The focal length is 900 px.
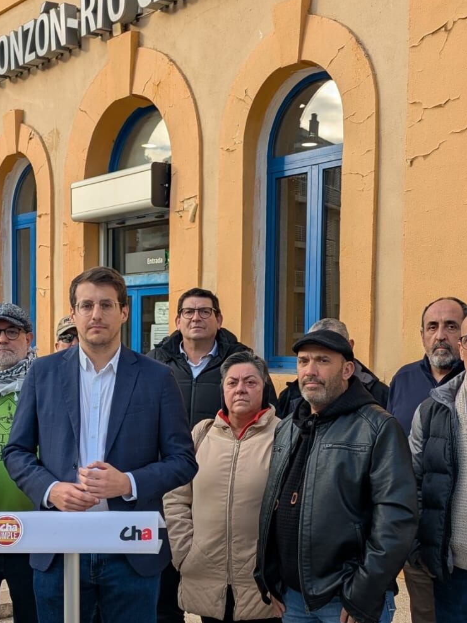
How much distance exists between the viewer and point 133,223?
996 centimetres

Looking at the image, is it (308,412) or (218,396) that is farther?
(218,396)

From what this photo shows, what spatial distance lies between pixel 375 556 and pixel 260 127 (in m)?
5.76

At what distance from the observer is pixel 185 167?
877cm

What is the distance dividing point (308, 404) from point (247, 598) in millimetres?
940

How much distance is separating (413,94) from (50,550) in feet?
17.2

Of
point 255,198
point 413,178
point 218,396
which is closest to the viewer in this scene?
point 218,396

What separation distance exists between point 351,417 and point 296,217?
501cm

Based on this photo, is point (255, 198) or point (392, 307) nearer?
point (392, 307)

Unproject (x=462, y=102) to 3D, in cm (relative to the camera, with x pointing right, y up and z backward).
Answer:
(158, 144, -651)

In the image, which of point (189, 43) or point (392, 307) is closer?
point (392, 307)

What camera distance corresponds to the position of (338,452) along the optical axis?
3210 mm

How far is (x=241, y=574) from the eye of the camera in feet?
12.2

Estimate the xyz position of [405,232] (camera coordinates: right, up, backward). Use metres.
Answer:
(1.26, 0.57, -6.80)

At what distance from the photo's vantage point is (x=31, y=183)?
1175cm

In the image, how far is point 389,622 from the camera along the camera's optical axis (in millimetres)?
3267

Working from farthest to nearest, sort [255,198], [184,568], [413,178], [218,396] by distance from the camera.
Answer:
[255,198]
[413,178]
[218,396]
[184,568]

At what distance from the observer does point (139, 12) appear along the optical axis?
9.36 metres

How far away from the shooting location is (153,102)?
30.3ft

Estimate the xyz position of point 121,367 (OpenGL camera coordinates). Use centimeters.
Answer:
(-42, -21, -336)

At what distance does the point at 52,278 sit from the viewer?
10.6 metres

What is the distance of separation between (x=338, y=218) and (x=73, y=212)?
363 cm

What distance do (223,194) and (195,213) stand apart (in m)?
0.41
